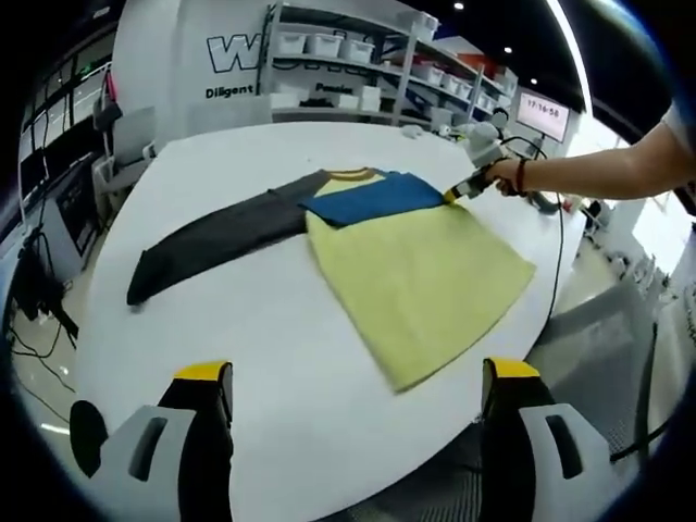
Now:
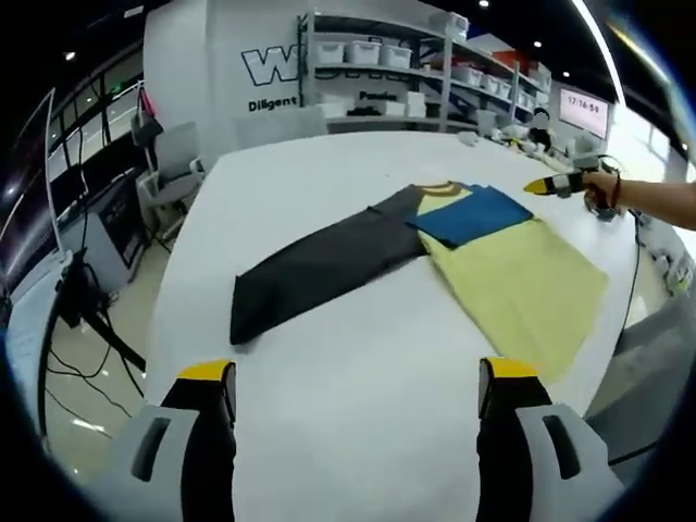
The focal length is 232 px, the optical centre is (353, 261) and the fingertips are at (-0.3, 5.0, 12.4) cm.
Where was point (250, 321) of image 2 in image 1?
[144, 286]
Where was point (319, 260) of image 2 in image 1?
[209, 235]
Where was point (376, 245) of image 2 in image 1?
[257, 222]
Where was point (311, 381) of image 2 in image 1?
[179, 336]
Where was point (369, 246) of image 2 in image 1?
[249, 223]
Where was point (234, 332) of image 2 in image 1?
[130, 295]
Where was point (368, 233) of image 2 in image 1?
[255, 212]
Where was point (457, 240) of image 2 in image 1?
[344, 220]
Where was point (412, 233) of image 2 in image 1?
[299, 212]
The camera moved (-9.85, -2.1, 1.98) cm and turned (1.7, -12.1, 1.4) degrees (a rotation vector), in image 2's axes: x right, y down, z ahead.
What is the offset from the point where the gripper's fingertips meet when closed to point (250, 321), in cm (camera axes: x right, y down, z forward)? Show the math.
Same point in image 1: (144, 286)
Lens distortion: too large to triangulate
Depth by eye ≈ 22.3 cm
Right of the camera ≈ -10.9 cm
Down from the camera ≈ 6.4 cm
Offset = (right, down, depth) − fingertips = (-10.9, 6.4, 22.3) − (-0.3, 5.0, 12.4) = (-10.6, 1.4, 9.9) cm
Between the fingers? no
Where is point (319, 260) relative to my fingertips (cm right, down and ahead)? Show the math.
Same point in image 1: (209, 235)
Lens distortion: too large to triangulate
Depth by eye ≈ 29.6 cm
Right of the camera = (x − centre x) × depth / focal length = (319 − 353) × 29.6 / 232 = -4.3 cm
Down from the camera = (y − centre y) × depth / focal length = (260 − 261) × 29.6 / 232 = -0.1 cm
Offset = (right, down, depth) − fingertips = (-4.3, -0.1, 29.6) − (-0.3, 5.0, 12.4) = (-4.0, -5.1, 17.2) cm
Between the fingers? no
